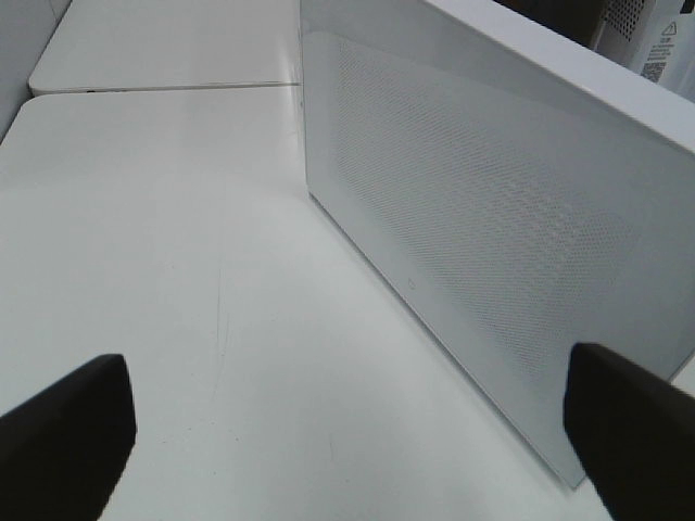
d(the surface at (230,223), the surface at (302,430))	212 mm
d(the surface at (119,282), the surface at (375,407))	236 mm
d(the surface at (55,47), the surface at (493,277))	680 mm
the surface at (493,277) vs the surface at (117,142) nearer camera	The surface at (493,277)
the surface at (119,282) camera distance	449 mm
